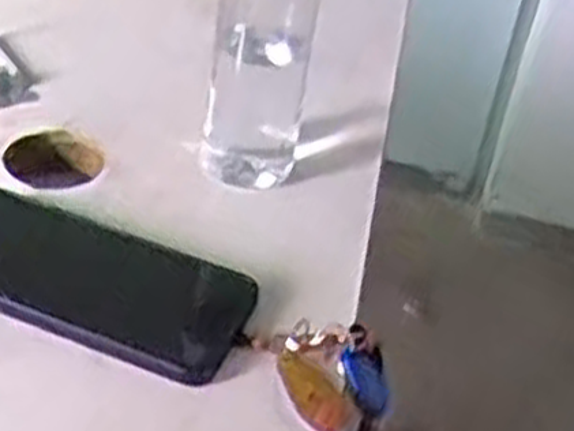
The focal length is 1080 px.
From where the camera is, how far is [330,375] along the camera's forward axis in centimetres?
51.8

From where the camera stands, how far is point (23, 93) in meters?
0.68

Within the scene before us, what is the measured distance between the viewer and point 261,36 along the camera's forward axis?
63.7cm

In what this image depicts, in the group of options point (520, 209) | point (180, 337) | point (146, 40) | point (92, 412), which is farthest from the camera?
point (520, 209)

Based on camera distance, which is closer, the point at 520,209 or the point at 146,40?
the point at 146,40

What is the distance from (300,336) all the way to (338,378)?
0.03 meters

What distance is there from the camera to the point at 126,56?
77.7cm

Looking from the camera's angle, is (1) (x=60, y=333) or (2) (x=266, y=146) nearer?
(1) (x=60, y=333)

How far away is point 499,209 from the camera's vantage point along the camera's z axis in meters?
1.74

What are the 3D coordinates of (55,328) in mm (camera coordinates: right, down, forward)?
(-111, 54, 511)

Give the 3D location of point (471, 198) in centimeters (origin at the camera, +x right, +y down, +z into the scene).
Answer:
(29.9, -2.8, 177.2)

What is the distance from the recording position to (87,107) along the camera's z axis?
776mm

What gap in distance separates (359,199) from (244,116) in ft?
0.27

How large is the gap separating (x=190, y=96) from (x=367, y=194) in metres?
0.14

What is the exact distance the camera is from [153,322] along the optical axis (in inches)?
21.53

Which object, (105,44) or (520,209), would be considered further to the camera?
(520,209)

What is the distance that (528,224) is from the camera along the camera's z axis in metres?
1.72

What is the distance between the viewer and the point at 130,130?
2.391 ft

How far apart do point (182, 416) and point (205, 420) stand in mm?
11

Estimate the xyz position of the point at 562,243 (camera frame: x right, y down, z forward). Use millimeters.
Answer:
(436, 44, 1738)

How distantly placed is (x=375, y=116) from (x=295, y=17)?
0.410 feet

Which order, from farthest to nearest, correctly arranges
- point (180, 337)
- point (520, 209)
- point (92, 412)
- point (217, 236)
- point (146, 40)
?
point (520, 209) > point (146, 40) > point (217, 236) > point (180, 337) > point (92, 412)

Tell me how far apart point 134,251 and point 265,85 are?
0.13m
